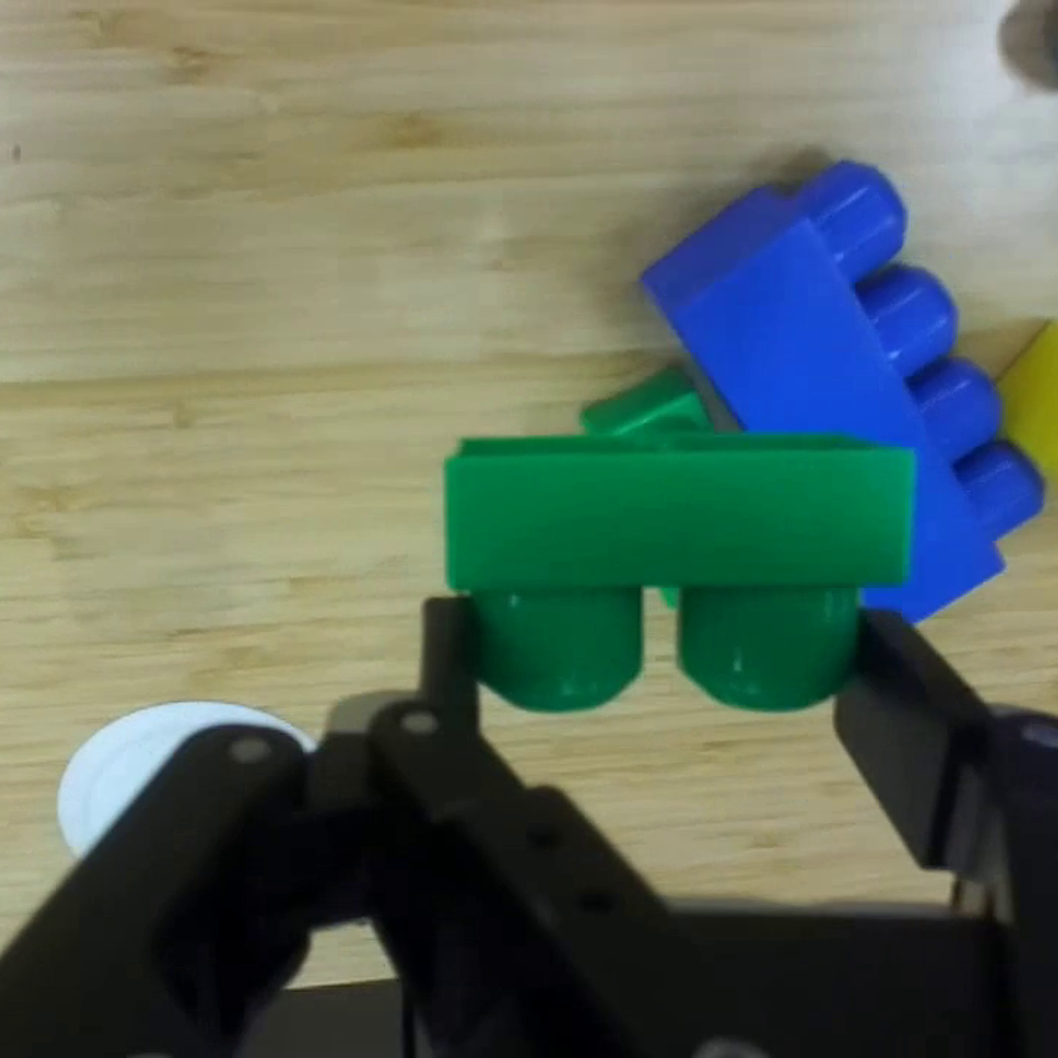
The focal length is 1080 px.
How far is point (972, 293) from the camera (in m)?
0.291
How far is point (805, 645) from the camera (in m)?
0.141
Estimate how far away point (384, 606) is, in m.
0.323
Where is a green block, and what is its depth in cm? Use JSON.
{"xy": [651, 509], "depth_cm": 13.4}
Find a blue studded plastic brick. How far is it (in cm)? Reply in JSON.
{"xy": [814, 325], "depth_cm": 25.6}
